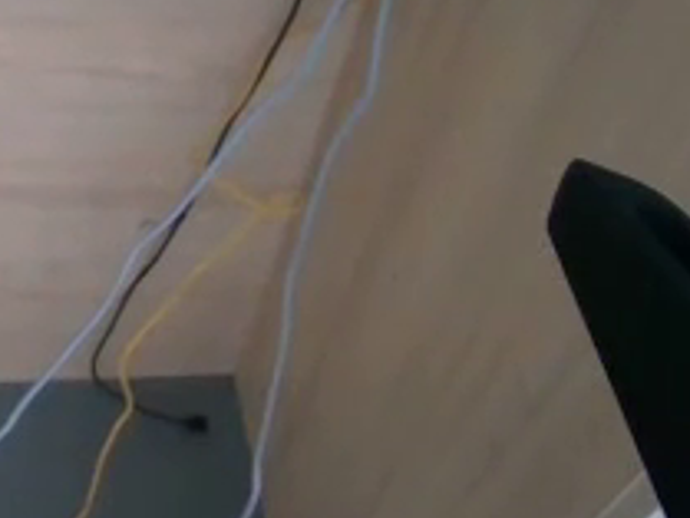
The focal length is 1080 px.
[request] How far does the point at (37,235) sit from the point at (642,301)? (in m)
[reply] Approximately 1.039 meters
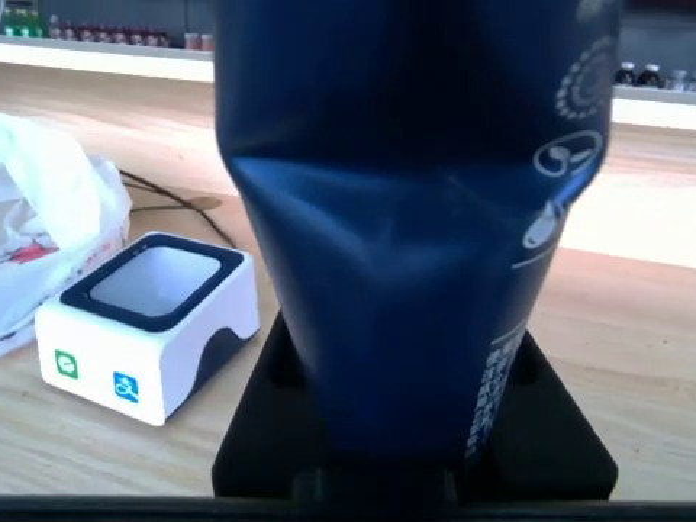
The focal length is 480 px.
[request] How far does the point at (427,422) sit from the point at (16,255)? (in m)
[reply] Approximately 0.544 meters
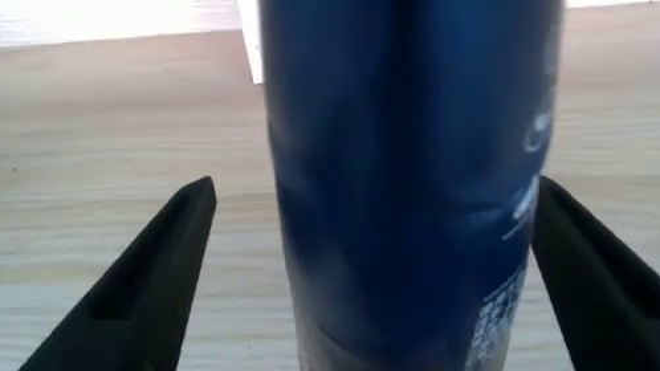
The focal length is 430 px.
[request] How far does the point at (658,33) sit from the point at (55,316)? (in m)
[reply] Approximately 0.442 meters
